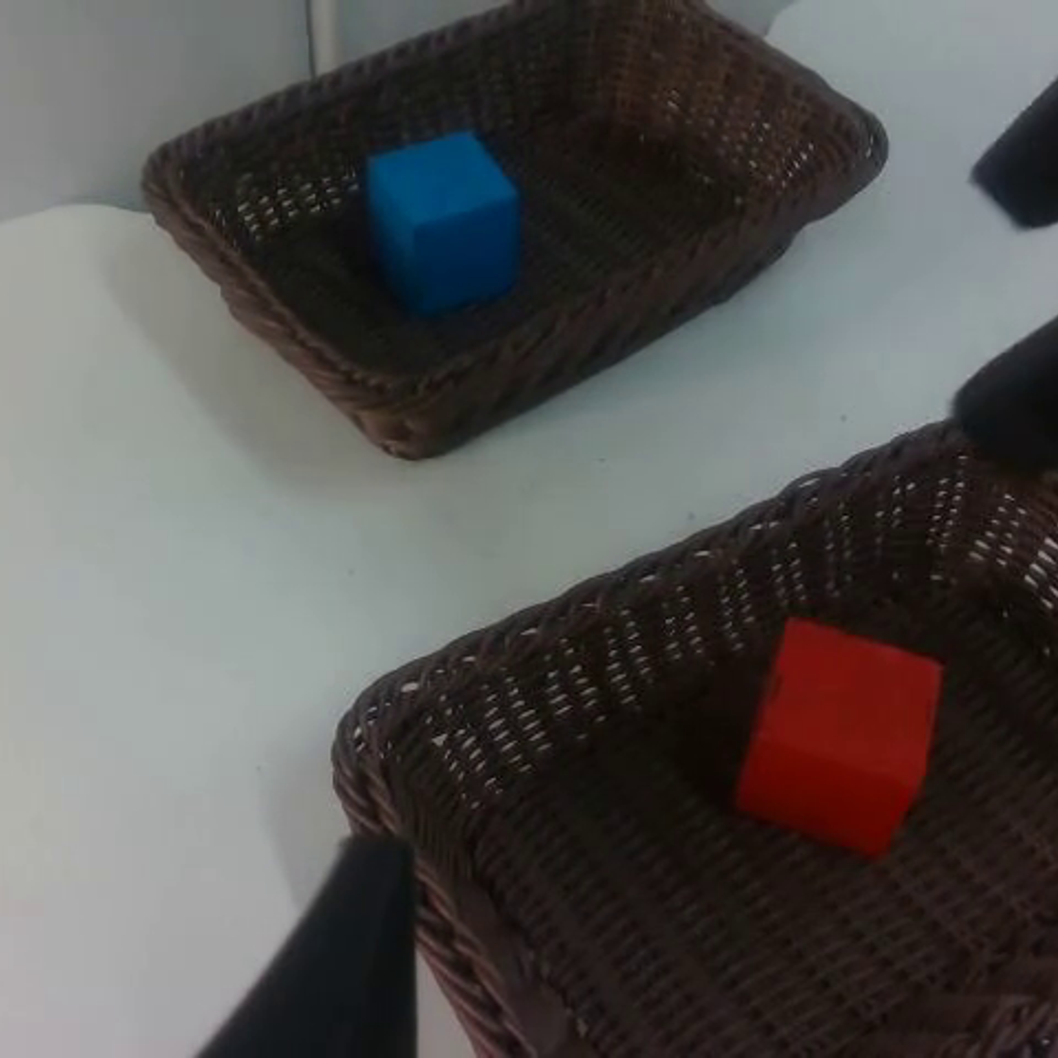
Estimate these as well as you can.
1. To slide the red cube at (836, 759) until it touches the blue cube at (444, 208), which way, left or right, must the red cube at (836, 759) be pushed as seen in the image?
left
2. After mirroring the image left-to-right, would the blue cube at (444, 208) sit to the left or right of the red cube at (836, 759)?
right
